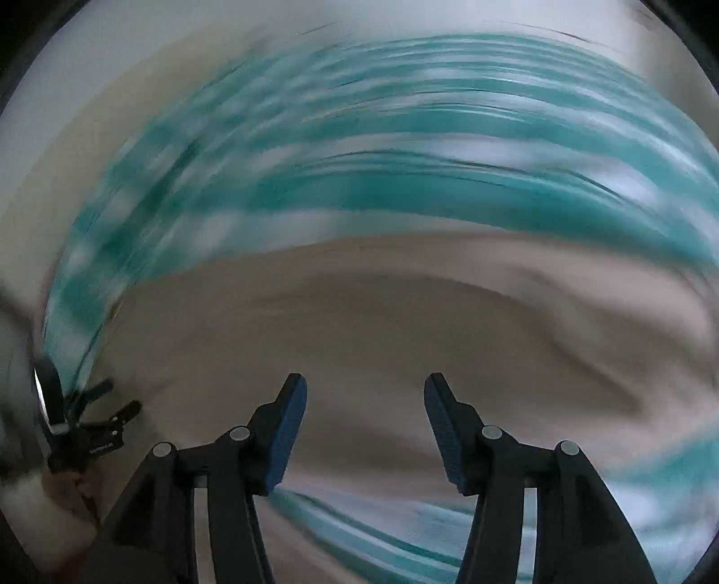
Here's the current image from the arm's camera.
1. What's the z-distance of the spot at column 146, row 214 from the camera in cm?
50.3
2. Range to the spot at column 328, row 504 in cm?
16.5
3. how far is it the spot at column 385, row 260 to the spot at column 234, row 258
Report lengths in cm.
20.1
4. I'm trying to figure out if the spot at column 234, row 258 or the spot at column 316, row 411 is closer to the camera. Which?
spot at column 316, row 411
5. How far does the spot at column 263, row 354 lie from the point of view of this shot in cm?
23.8
